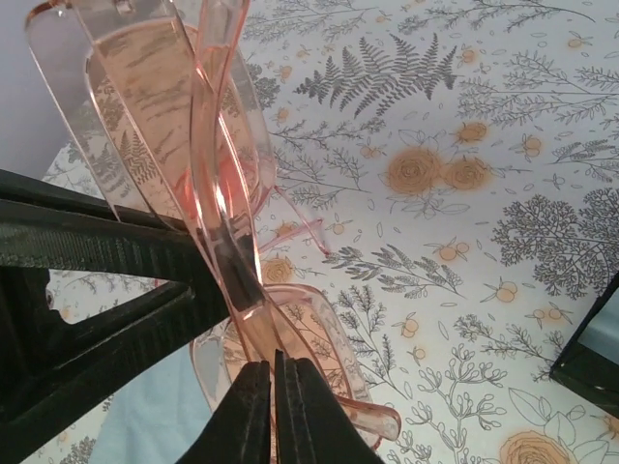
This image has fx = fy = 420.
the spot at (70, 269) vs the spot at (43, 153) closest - The spot at (70, 269).
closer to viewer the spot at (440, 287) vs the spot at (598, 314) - The spot at (598, 314).
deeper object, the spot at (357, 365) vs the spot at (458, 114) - The spot at (458, 114).
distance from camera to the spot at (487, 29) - 15.3 in.
